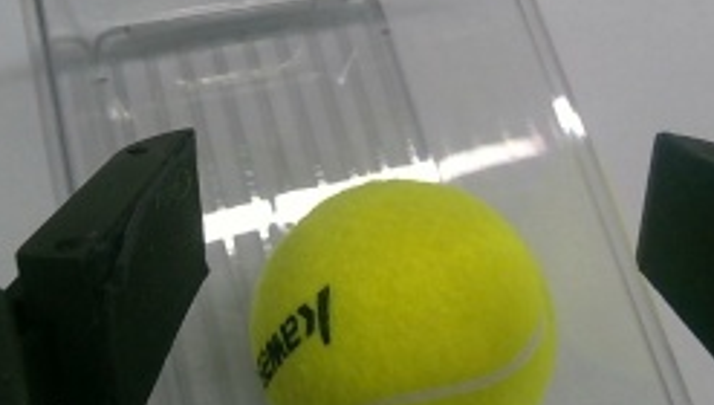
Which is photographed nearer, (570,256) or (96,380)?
(96,380)

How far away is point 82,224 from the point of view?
70 mm

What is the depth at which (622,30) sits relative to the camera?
23.0cm

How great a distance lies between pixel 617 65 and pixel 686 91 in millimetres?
29

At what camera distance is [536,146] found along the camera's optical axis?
0.698 ft

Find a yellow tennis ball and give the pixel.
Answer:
(403, 334)

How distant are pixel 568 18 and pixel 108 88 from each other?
0.16m

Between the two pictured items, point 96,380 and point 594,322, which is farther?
point 594,322

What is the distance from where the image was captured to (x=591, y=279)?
0.673ft

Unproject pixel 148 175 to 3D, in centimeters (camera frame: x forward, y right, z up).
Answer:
(8.0, -2.6, 0.4)

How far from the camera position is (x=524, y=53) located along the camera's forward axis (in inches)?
8.66

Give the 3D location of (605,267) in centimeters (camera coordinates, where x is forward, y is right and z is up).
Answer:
(20.7, 8.2, -2.1)

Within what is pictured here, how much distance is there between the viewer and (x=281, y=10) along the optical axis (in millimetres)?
205

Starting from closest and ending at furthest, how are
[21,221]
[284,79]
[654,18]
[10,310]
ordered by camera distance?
[10,310] < [21,221] < [284,79] < [654,18]

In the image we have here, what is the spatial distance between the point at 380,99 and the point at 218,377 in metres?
0.10

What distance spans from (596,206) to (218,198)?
12.5cm

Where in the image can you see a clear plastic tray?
[325, 76]

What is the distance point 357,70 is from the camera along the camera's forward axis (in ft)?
0.68

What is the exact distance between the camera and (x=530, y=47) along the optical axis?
8.70 inches
